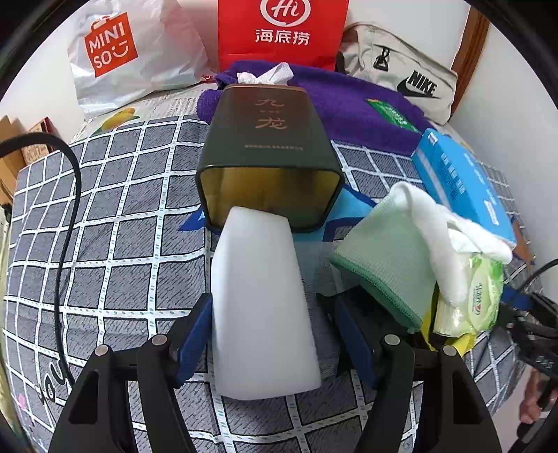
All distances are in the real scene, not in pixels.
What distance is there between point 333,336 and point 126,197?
0.193 meters

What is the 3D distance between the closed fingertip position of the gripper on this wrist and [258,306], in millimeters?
37

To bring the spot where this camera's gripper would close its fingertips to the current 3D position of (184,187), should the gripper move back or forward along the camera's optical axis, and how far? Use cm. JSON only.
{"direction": "forward", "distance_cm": 3.0}

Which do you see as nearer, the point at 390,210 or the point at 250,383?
the point at 250,383

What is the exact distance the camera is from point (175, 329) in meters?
0.079

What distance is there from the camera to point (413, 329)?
0.301 ft

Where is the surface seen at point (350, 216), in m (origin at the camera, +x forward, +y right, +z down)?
(0.165, 0.061, -0.021)

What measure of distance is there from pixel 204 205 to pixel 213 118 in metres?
0.061

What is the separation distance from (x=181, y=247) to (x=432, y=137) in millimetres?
282

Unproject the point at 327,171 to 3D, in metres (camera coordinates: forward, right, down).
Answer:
(0.104, 0.027, -0.036)

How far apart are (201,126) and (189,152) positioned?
44mm

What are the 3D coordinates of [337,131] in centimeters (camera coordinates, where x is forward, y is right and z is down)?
(20.3, 6.7, -12.0)

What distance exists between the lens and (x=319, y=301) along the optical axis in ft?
0.413

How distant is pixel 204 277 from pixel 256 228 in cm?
4.5

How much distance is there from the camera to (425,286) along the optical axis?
95 millimetres

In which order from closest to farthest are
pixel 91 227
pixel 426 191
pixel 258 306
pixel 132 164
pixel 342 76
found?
pixel 258 306
pixel 91 227
pixel 132 164
pixel 426 191
pixel 342 76

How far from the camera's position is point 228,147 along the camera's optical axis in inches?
4.05

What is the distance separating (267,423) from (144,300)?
0.104 meters

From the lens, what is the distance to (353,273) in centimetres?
11.8

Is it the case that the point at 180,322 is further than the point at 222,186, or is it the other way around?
the point at 222,186

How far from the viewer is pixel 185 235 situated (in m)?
0.143

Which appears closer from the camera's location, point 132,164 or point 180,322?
point 180,322

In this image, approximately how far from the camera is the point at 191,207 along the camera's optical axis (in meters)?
0.153

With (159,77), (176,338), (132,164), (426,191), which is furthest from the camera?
(159,77)

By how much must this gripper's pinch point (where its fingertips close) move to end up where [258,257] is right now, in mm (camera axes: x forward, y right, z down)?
(-24, -8, -27)

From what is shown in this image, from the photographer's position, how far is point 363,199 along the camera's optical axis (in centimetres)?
17.5

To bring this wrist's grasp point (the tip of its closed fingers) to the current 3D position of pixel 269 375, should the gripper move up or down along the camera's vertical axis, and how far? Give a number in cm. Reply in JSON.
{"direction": "down", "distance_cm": 2.3}
